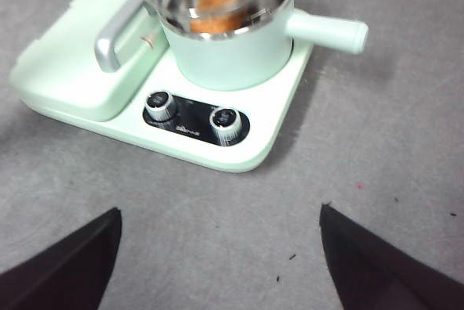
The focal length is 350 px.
[request] how far ahead of the gripper tips is the orange-brown potato seen at (217, 1) along its axis
[reply] The orange-brown potato seen at (217, 1): 309 millimeters.
[request] What lateral correction lines the TCP up with the orange-brown potato seen at (217, 1)?
[reply] Should be 3 millimeters left.
[request] In the image seen by the wrist camera, must the arm shift upward or downward to aim at the orange-brown potato seen at (217, 1)?
[reply] It's up.
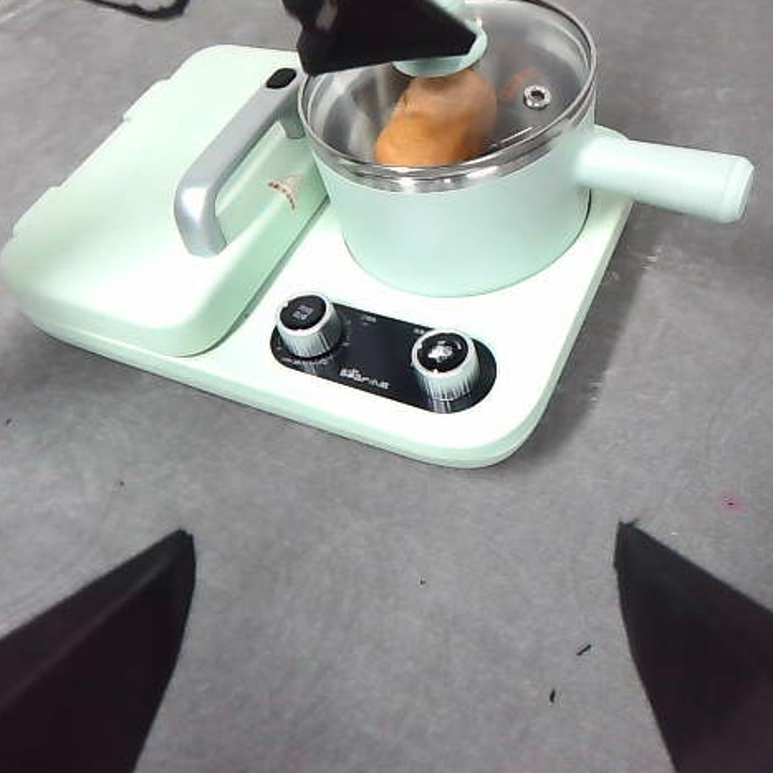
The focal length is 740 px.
[request] how far ahead of the gripper tips is the potatoes seen at (436, 118) along its axis
[reply] The potatoes seen at (436, 118): 306 millimeters.
[request] What lateral correction lines the TCP up with the potatoes seen at (436, 118)?
[reply] Should be 16 millimeters right.
[request] In the image seen by the wrist camera, must the arm shift upward or downward to aim at the potatoes seen at (436, 118)?
[reply] It's up.
